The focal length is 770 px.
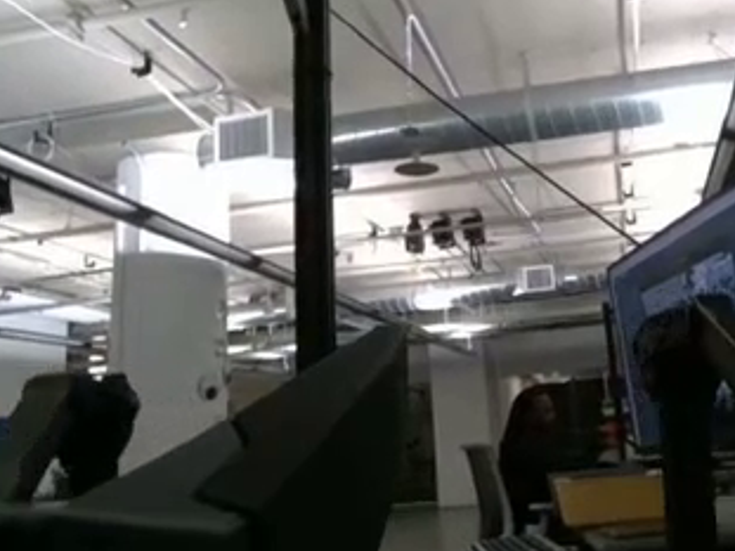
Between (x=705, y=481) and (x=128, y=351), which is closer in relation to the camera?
(x=705, y=481)

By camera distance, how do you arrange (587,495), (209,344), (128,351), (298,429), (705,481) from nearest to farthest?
(298,429), (705,481), (587,495), (128,351), (209,344)

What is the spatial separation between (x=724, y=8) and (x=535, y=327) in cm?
248.6

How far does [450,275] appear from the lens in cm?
519.3

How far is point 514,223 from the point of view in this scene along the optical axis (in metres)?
5.155

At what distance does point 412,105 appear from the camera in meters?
3.583

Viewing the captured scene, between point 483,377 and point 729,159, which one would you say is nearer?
point 729,159

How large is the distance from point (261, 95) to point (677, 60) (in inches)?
81.03

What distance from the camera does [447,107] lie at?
11.249 ft

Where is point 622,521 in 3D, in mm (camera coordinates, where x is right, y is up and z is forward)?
(442, -427, 1296)

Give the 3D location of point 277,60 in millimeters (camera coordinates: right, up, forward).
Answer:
(-400, 992, 3599)

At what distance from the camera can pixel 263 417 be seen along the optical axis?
79 mm

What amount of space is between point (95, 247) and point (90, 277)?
0.368m

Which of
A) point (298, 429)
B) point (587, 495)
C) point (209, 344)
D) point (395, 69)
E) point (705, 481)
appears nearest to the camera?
point (298, 429)

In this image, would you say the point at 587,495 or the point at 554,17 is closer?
the point at 587,495

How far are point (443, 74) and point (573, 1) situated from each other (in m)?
0.777

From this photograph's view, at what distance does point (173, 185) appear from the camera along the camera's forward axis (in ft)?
13.428

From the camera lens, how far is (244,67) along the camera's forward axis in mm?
3652

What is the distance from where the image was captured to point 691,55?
11.274 ft

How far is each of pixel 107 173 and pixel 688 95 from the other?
3104 mm

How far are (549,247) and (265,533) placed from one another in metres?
5.281

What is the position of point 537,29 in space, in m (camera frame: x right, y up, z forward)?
(0.756, 1.099, 3.292)

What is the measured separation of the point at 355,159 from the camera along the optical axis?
143.50 inches
